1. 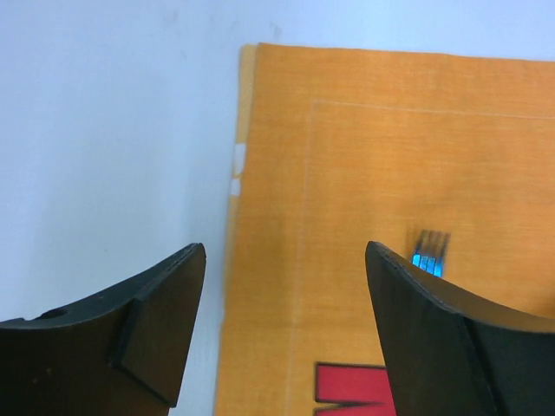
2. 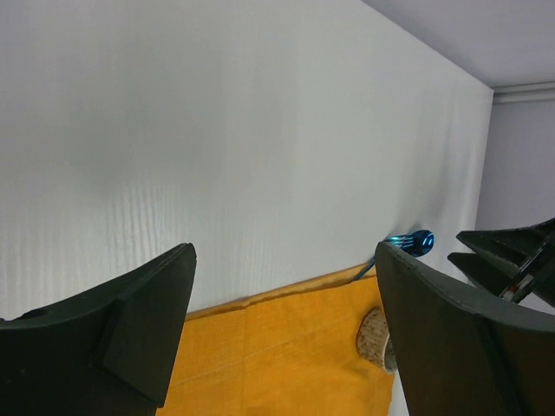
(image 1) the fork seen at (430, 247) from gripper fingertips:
0.133 m
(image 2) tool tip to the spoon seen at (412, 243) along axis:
0.183 m
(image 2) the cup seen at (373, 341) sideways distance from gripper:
right: 0.106 m
